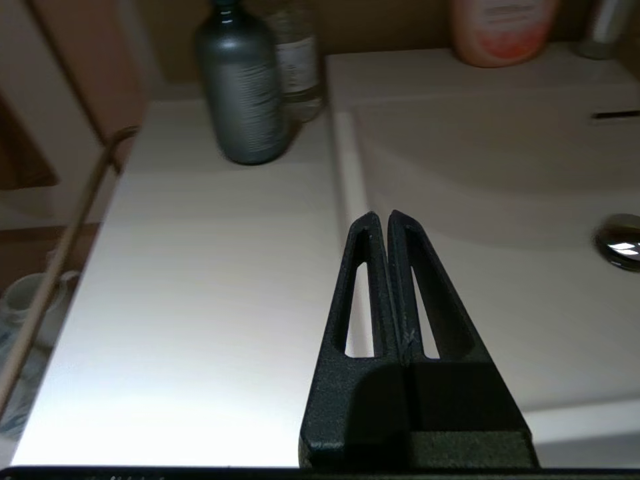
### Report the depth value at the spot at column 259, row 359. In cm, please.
31.9 centimeters

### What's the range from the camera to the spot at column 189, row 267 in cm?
38.0 centimeters

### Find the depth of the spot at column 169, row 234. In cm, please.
40.7 centimeters

